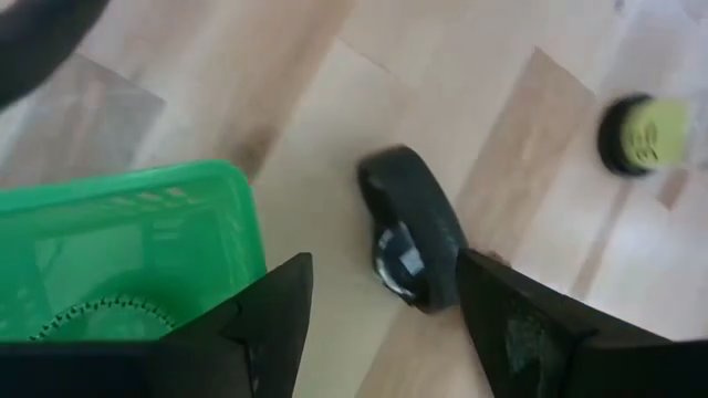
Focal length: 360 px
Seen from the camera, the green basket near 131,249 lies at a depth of 5.3 in.
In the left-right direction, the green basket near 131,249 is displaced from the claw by 3.8 in left.
